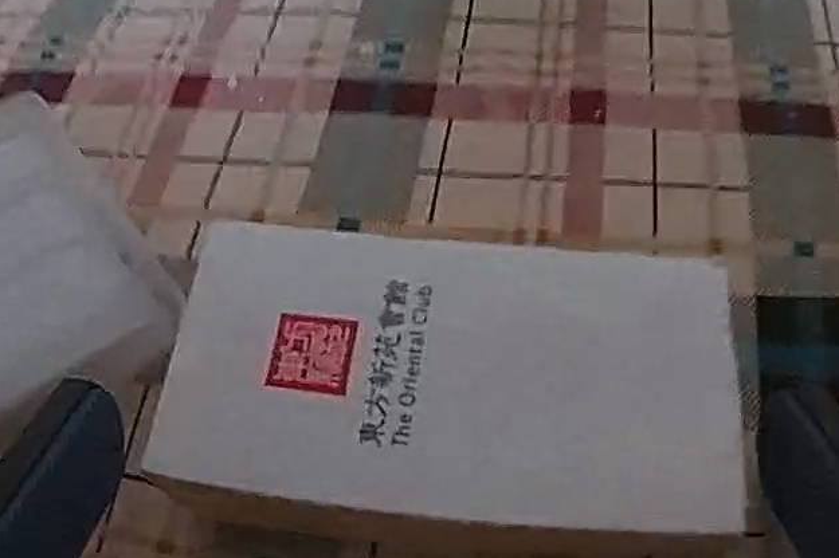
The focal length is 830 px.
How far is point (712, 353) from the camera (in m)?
0.102
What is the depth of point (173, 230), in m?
0.151
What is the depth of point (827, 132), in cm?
15.7
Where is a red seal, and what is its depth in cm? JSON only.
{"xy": [313, 356], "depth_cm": 10.5}
